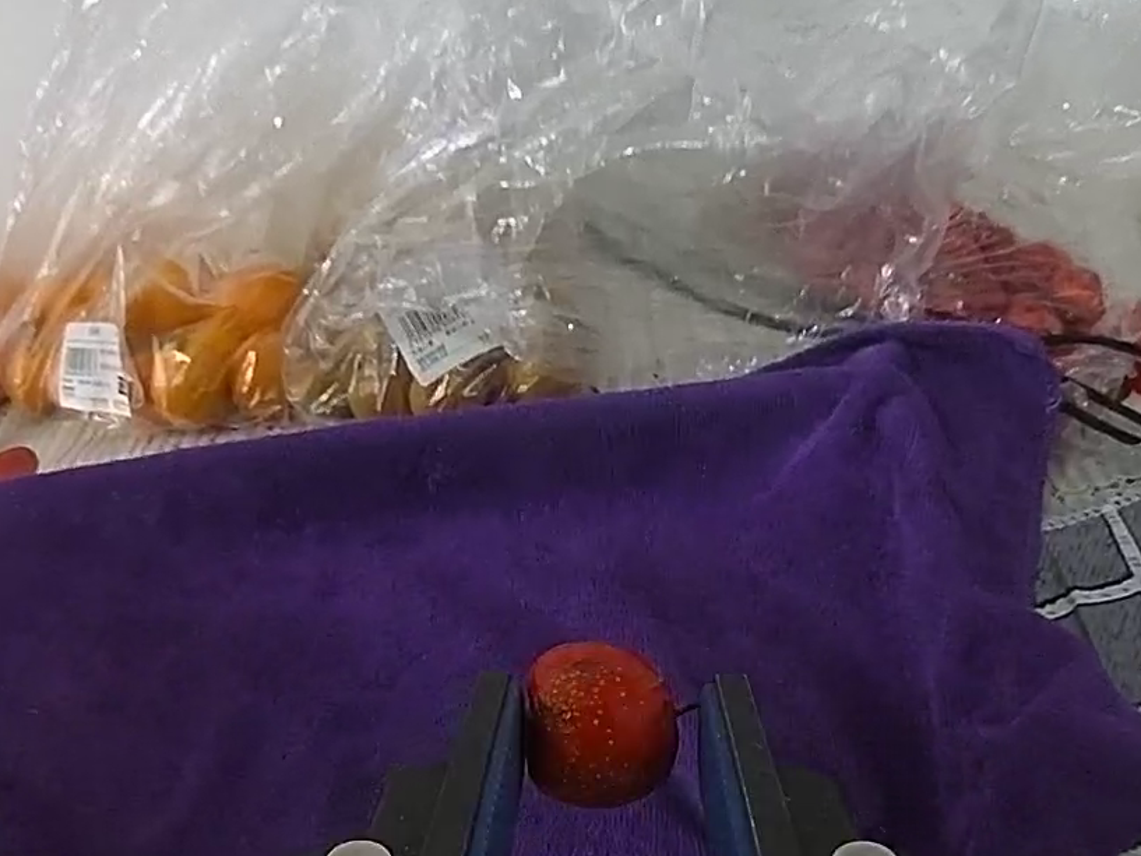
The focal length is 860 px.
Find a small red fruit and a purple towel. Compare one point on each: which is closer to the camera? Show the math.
Small red fruit: pixel (599, 740), depth: about 11.5 cm
Purple towel: pixel (457, 566), depth: about 24.2 cm
Comparison: 11.5 < 24.2
Closer to the camera: small red fruit
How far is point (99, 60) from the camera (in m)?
0.253
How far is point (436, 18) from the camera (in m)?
0.252
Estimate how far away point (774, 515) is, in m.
0.236
